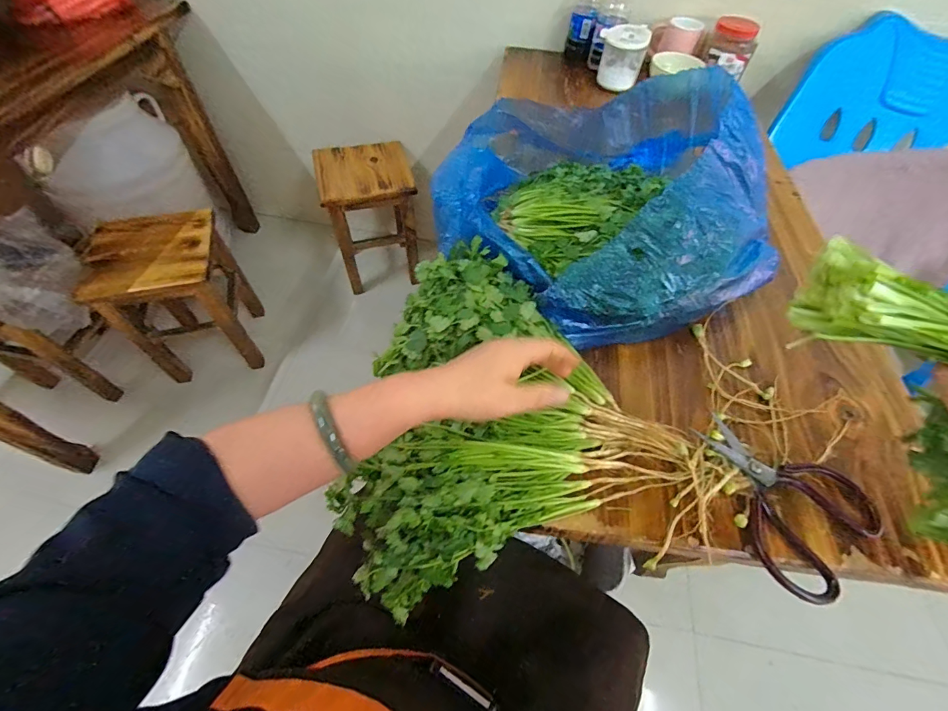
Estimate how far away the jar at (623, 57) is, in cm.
91.3
